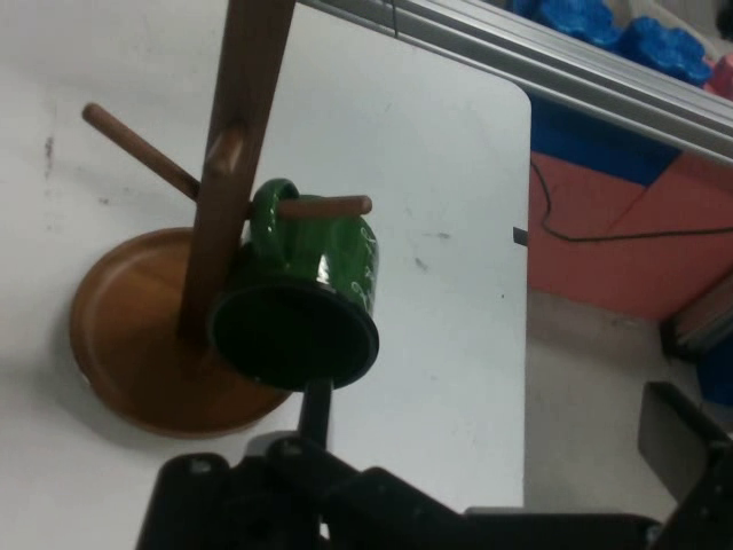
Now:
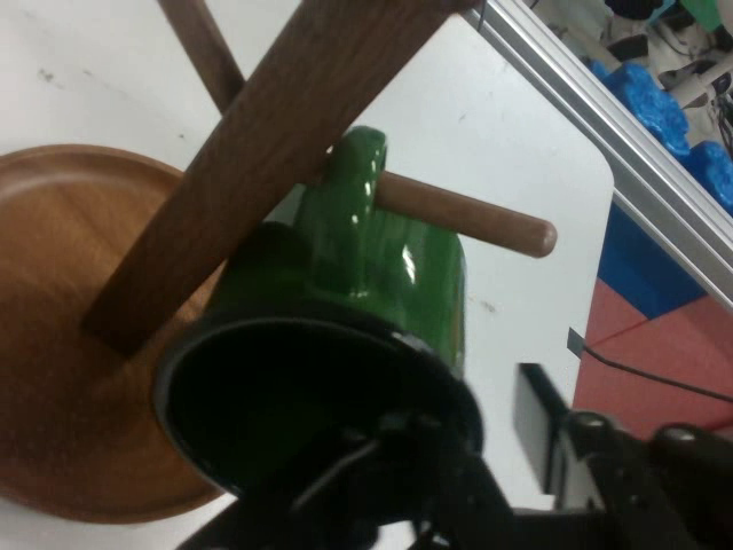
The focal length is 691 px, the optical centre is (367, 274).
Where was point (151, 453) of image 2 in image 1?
[239, 390]
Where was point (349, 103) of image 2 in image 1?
[242, 185]
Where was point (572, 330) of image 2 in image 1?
[516, 228]
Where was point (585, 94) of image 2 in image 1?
[504, 31]
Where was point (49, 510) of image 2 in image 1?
[195, 432]
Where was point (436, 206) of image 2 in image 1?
[306, 211]
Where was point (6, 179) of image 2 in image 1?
[107, 271]
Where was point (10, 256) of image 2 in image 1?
[126, 311]
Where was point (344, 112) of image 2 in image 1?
[242, 189]
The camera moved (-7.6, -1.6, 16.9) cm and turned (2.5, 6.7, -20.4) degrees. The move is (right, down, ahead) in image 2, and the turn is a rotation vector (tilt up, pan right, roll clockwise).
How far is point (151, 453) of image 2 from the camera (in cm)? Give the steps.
In image 1: (239, 390)
Lens distortion: small
Corrected for the turn = (239, 390) rotated by (-2.5, -6.7, 20.4) degrees = (114, 356)
Disparity in y = 356 - 453 = -97 px
Pixels from centre = 356 - 274 = 82 px
Depth = (focal length * move down - pixels from centre * move ahead) / disparity = (691 * (-1.6) - 82 * 16.9) / (-97) = (-1105.6 - 1385.8) / (-97) = -2491.4 / (-97) = 25.7 cm
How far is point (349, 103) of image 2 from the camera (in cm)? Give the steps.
In image 1: (242, 185)
Lens distortion: small
Corrected for the turn = (242, 185) rotated by (-2.5, -6.7, 20.4) degrees = (194, 160)
Disparity in x = 194 - 349 = -155 px
Pixels from centre = 194 - 367 = -173 px
Depth = (focal length * move right - pixels from centre * move ahead) / disparity = (691 * (-7.6) - (-173) * 16.9) / (-155) = (-5251.6 - (-2923.7)) / (-155) = -2327.9 / (-155) = 15.0 cm
